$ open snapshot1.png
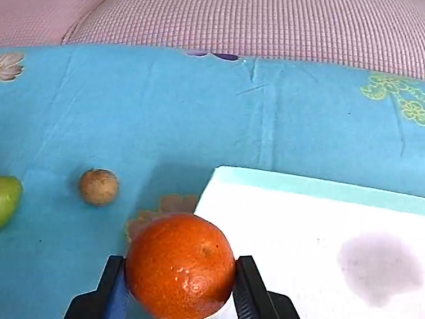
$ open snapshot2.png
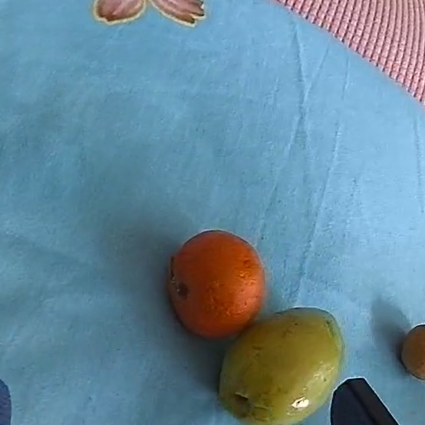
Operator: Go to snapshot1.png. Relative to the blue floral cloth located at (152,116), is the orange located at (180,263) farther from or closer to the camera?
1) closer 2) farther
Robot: 1
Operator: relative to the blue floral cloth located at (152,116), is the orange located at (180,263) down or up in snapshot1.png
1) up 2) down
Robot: 2
